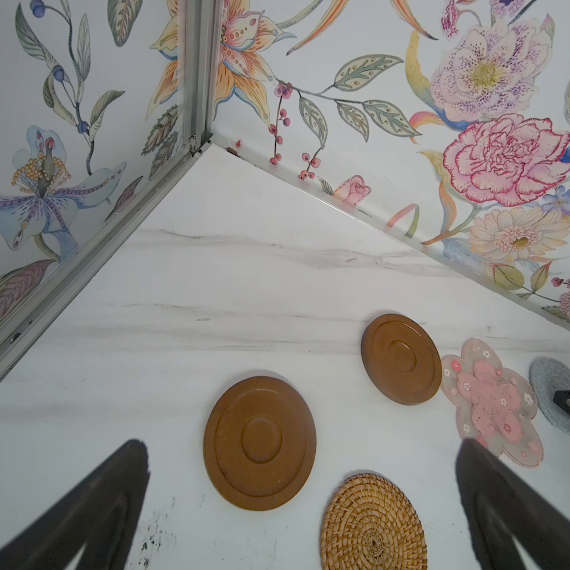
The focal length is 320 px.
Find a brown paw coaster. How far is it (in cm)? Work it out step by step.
Position in the image: (261, 430)
Edge pixels: (204, 443), (316, 443)
Span in the image = 316 - 204 = 112 px
True span ≈ 10.8 cm
Depth = focal length · true span / span in the image = 320 · 10.8 / 112 = 30.9 cm
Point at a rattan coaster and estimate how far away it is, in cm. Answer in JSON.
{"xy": [371, 537], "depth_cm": 29.9}
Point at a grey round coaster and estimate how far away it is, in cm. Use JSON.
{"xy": [552, 376], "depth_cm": 47.9}
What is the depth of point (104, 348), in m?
0.312
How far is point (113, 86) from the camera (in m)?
0.350
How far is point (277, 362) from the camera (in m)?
0.361
